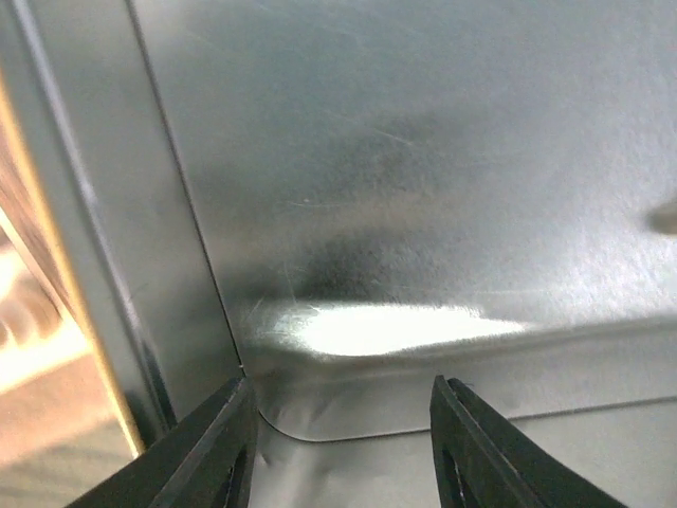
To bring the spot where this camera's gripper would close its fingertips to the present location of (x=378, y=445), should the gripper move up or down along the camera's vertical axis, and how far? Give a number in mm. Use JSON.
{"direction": "down", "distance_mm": 32}

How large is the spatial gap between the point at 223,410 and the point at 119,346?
0.075ft

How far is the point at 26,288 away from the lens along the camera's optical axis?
0.110 metres

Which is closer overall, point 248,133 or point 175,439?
point 175,439

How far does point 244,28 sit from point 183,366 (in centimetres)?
8.6

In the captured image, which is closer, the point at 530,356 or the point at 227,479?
the point at 227,479

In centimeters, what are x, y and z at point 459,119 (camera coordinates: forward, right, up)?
(10.9, 3.3, 3.6)

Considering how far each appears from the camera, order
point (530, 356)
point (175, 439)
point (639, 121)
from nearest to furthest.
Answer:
point (175, 439), point (639, 121), point (530, 356)

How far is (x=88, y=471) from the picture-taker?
0.511ft

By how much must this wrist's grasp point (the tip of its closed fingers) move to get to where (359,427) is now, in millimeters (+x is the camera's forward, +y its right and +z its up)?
(48, 6, -26)

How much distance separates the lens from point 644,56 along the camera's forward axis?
10.0 cm

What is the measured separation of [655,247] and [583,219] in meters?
0.021

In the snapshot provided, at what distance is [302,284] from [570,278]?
0.081 meters

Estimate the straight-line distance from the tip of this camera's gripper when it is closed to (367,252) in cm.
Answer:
4.3

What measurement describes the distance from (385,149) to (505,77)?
35mm

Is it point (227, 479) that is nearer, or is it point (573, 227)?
point (227, 479)

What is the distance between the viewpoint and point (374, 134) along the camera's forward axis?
0.369ft

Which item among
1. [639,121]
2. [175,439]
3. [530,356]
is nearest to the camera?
[175,439]

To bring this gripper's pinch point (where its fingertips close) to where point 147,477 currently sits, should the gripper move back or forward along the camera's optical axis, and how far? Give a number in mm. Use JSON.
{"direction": "back", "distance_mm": 41}

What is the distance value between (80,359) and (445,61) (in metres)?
0.128

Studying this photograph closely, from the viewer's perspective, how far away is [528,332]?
0.132m

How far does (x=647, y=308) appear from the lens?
0.126 m

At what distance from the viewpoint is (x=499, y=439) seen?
0.207ft

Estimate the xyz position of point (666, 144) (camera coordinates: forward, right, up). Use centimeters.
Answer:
(10.4, 8.4, 2.8)

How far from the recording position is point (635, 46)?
0.100 metres

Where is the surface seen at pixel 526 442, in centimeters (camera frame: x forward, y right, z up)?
(6.2, 2.9, -2.9)

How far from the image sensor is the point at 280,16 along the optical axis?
4.15 inches
